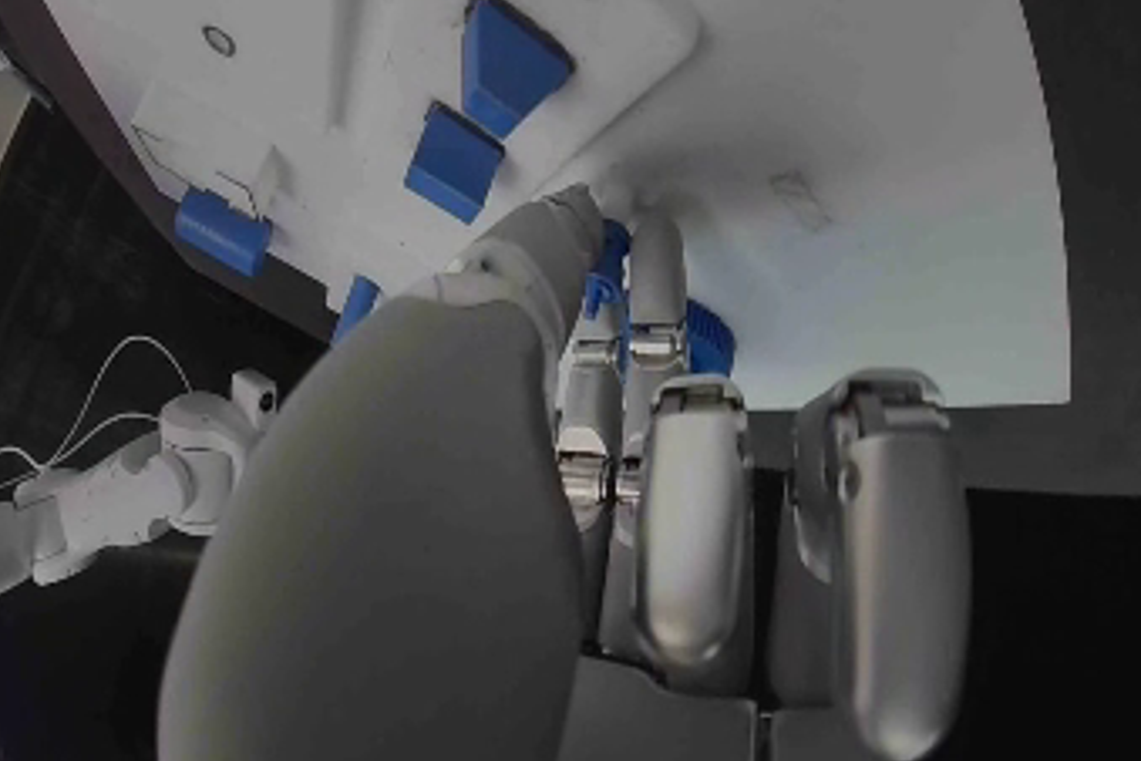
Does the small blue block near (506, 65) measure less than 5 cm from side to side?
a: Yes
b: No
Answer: a
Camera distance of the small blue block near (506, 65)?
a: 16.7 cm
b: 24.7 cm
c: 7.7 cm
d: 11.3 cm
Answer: c
